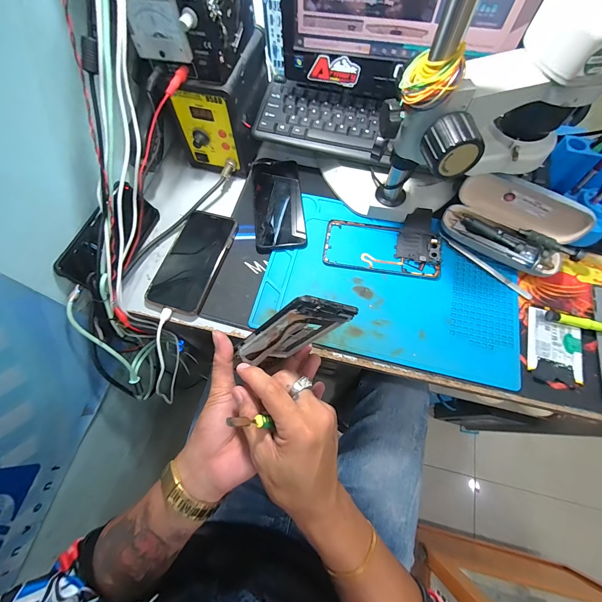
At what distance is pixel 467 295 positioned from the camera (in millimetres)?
397

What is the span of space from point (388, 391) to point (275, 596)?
1.027 ft

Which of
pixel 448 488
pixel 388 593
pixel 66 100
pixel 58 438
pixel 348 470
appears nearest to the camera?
pixel 388 593

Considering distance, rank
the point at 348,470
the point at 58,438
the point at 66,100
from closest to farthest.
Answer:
the point at 66,100 < the point at 58,438 < the point at 348,470

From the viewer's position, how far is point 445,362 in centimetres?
36.4

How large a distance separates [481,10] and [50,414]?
2.343 feet

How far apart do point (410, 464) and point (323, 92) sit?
0.605 m

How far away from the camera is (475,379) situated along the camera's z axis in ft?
1.180

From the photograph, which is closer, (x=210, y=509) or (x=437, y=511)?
(x=210, y=509)

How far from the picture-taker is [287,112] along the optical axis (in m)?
0.456

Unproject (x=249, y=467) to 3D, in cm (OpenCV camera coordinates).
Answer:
(-4.7, 15.3, 26.9)

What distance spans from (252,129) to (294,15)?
5.62 inches

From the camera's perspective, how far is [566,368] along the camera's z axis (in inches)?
14.07

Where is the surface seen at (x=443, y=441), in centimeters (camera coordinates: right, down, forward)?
(49.1, 48.6, 101.4)

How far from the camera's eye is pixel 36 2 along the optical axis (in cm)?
28.0

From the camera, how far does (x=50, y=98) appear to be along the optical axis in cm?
31.4

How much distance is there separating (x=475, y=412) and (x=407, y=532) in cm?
46.6

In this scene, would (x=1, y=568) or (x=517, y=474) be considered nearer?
(x=1, y=568)

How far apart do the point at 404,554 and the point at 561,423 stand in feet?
1.493

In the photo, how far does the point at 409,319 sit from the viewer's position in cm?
38.7

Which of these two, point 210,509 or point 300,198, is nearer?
point 210,509

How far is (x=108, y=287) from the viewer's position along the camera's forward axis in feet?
1.224

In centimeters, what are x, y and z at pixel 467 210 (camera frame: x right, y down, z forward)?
(24.4, -13.2, 43.1)
